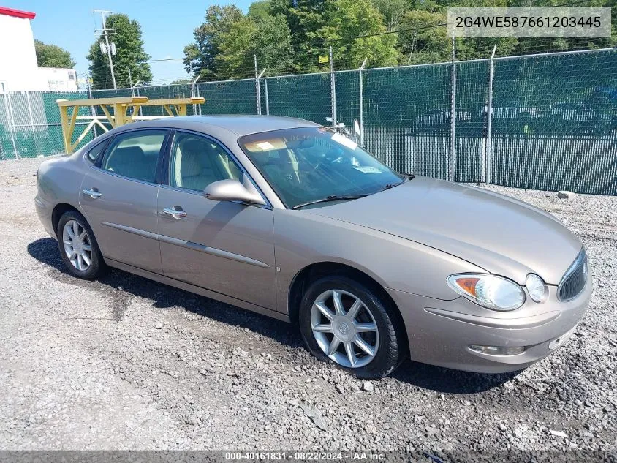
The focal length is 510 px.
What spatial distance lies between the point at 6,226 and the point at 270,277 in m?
6.01

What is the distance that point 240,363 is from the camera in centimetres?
349

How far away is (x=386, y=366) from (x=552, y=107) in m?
7.45

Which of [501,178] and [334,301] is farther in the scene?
[501,178]

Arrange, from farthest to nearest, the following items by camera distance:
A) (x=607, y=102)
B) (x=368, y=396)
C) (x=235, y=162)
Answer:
(x=607, y=102) > (x=235, y=162) > (x=368, y=396)

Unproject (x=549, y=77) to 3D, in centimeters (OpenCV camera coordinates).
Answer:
(415, -265, 877)

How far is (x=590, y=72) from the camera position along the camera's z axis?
8.35 meters

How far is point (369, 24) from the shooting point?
1646 inches

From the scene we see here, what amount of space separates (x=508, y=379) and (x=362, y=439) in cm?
112

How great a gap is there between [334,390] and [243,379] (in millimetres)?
606

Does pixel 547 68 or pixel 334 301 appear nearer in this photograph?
pixel 334 301

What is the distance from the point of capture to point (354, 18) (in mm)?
41466

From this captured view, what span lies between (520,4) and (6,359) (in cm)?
5813

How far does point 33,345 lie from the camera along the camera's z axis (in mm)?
3832

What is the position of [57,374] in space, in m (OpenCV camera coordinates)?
(-1.69, 0.96, 3.42)

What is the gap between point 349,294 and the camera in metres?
3.18

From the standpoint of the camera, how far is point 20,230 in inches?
293

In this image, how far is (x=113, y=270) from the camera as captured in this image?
17.7 feet

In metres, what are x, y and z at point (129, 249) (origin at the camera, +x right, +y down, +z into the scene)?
(-1.58, 0.16, 4.49)

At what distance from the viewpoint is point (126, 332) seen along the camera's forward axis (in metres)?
4.02

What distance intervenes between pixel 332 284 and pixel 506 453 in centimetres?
133

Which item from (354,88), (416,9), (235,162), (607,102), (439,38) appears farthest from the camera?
(416,9)
